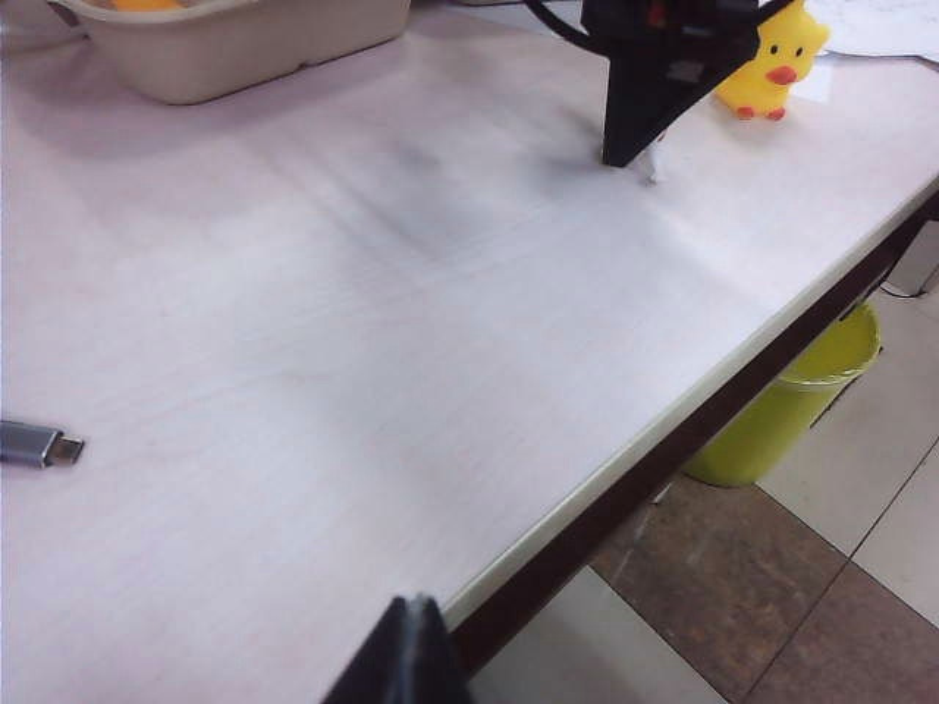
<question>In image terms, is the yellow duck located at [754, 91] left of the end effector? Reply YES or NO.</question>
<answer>NO.</answer>
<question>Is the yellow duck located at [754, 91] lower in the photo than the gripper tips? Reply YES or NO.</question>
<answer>NO.</answer>
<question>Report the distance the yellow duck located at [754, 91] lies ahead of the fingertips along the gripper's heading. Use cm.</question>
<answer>28.5cm.</answer>
